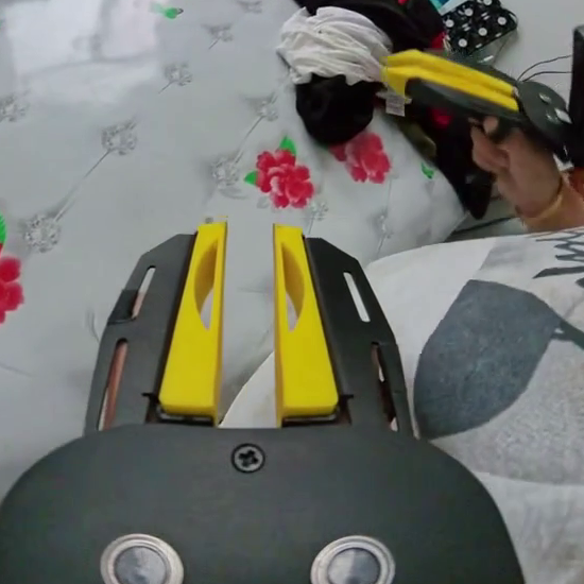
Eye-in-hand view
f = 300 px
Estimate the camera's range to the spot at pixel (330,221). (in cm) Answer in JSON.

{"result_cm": 44.5}

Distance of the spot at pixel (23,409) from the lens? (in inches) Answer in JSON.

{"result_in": 8.4}

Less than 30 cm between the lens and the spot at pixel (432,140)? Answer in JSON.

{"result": false}

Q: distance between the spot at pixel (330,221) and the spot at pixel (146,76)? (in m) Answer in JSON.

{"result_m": 0.342}

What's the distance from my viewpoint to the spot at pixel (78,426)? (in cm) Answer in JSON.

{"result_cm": 24.2}

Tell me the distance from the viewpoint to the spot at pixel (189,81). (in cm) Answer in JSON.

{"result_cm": 33.3}

